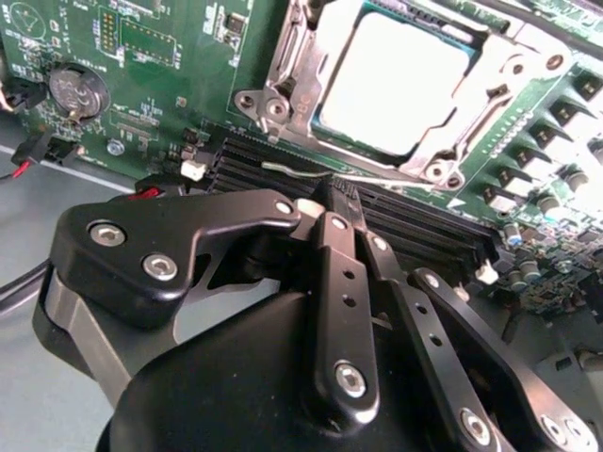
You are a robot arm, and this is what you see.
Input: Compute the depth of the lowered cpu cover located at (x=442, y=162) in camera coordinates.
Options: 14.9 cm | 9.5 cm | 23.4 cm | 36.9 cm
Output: 14.9 cm
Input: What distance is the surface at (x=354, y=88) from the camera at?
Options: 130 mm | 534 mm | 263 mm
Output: 130 mm
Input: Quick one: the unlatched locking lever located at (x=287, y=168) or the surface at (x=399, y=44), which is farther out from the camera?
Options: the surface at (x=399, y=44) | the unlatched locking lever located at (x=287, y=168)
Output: the unlatched locking lever located at (x=287, y=168)
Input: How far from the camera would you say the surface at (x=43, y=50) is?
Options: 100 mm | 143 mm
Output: 143 mm
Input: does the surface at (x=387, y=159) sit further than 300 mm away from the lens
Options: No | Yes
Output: No
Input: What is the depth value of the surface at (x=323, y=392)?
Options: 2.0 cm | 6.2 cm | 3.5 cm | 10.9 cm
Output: 6.2 cm
